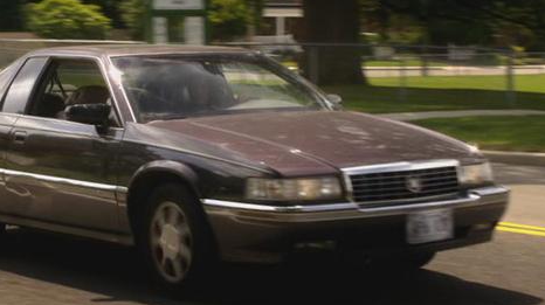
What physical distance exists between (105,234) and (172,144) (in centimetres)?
86

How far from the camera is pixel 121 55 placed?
683cm

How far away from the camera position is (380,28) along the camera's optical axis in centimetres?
3463

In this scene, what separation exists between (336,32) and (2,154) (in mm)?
18878

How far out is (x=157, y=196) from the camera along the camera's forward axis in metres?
6.00

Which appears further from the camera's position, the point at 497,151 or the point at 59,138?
the point at 497,151

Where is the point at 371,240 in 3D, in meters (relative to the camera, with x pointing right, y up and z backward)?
(0.52, -0.46, -5.50)

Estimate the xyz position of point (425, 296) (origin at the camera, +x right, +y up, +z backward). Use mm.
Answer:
(899, -847, -6145)

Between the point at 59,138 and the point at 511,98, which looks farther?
the point at 511,98

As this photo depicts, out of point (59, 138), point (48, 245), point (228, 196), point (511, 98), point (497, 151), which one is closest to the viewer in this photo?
point (228, 196)

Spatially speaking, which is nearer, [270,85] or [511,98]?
[270,85]

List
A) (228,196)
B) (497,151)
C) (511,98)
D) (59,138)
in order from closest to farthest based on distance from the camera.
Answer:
(228,196)
(59,138)
(497,151)
(511,98)

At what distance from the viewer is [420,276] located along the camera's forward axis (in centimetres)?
668

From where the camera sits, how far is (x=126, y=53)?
6.88m

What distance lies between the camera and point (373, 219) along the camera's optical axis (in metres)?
5.45

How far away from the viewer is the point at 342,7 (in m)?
25.4

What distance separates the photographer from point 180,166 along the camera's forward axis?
5.79 m

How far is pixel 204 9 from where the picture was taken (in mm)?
16354

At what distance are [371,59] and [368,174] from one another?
60.1 ft

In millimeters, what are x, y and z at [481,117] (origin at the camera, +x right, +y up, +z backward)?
(3596, 604, -17972)

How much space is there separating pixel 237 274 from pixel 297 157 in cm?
144

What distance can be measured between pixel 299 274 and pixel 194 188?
1289 mm

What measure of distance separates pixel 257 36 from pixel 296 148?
218 ft
